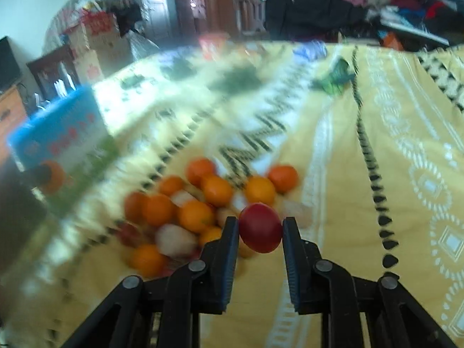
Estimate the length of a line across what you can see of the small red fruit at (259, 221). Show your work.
Actual size ≈ 2.9 cm
Endpoints: (259, 203), (261, 253)
Apparent size = √((261 − 259)² + (253 − 203)²) = 50 px
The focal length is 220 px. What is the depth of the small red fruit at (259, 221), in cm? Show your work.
Distance = focal length × actual size ÷ apparent size = 220 × 2.9 ÷ 50 = 12.8 cm
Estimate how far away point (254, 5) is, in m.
1.389
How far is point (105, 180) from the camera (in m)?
0.288
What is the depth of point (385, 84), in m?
0.513
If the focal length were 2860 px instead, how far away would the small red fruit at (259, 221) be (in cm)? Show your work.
Distance = focal length × actual size ÷ apparent size = 2860 × 2.9 ÷ 50 = 165.9 cm
